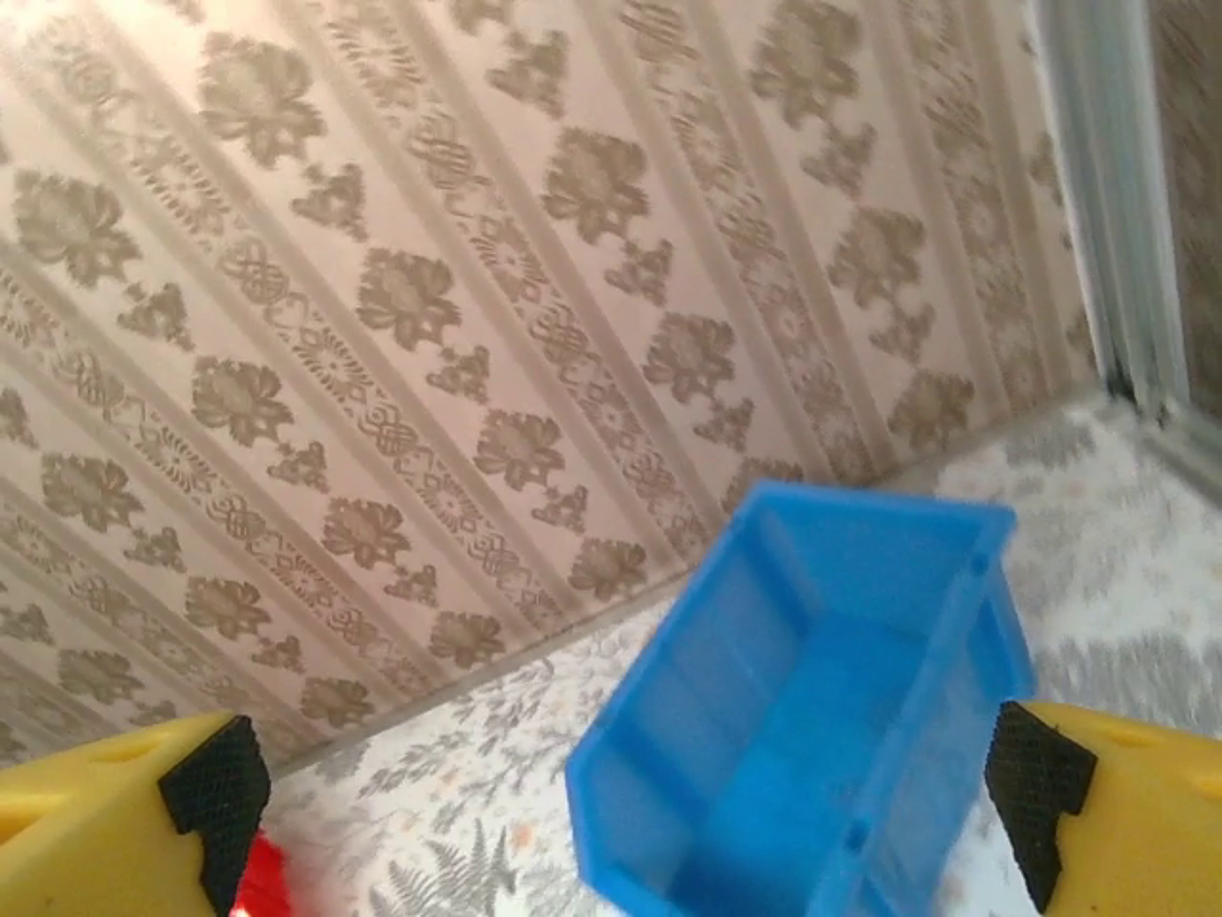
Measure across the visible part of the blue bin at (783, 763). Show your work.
Real size: about 19.7 cm
Edge pixels: (610, 700), (1003, 700)
Size in the image = 1003 - 610 = 393 px
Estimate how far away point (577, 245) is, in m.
0.471
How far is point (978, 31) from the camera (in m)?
0.426
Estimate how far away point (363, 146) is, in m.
0.429
